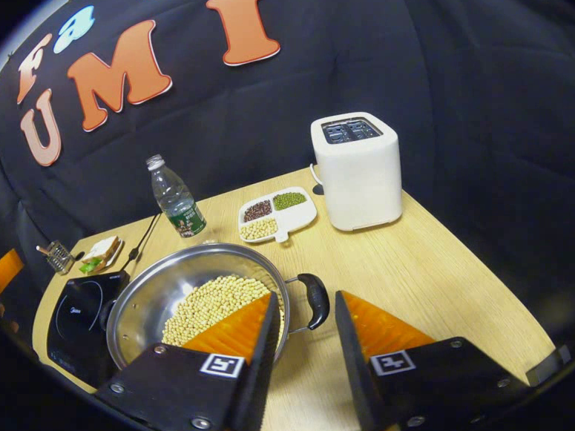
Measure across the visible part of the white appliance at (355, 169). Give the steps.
Actual span ≈ 11.7 cm
Opposite edges: (319, 177), (399, 161)
Apparent span = √((399 - 319)² + (177 - 161)²) = 82 px
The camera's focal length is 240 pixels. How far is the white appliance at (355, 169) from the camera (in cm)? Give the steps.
Depth = focal length · actual span / apparent span = 240 · 11.7 / 82 = 34.2 cm
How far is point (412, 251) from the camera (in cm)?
30.6
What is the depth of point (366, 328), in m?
0.095
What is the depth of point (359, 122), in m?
0.410
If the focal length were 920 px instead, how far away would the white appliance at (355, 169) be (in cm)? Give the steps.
Depth = focal length · actual span / apparent span = 920 · 11.7 / 82 = 131.3 cm
